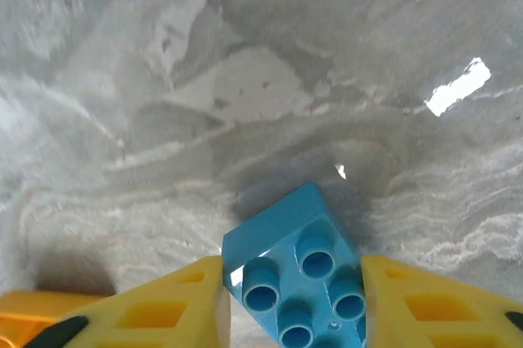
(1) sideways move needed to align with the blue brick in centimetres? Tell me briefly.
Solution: Best guess: 0.1 cm left.
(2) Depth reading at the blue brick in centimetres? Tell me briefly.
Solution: Around 9.0 cm.
